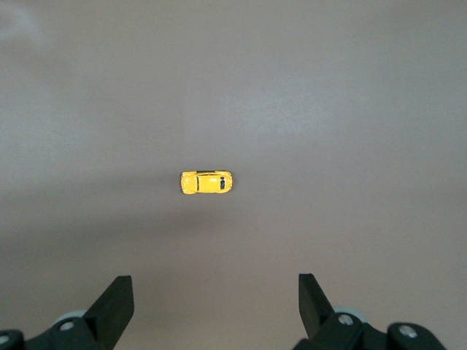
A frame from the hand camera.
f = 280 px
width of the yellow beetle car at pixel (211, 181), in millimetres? about 44 millimetres
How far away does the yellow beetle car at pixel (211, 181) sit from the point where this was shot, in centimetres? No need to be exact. about 56 centimetres
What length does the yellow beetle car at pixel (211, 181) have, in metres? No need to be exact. about 0.10 metres
